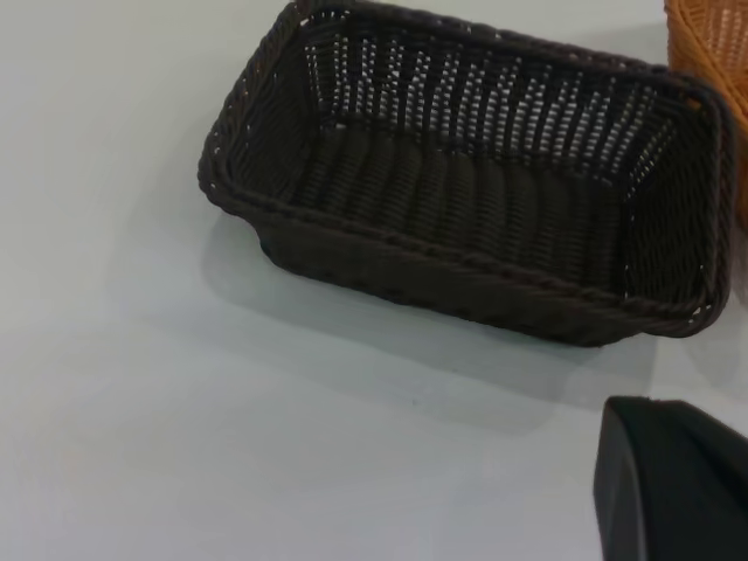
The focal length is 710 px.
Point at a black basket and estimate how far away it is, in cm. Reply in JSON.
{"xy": [468, 199], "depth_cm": 53.4}
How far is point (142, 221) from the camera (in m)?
0.513
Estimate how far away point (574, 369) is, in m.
0.480
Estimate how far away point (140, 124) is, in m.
0.565
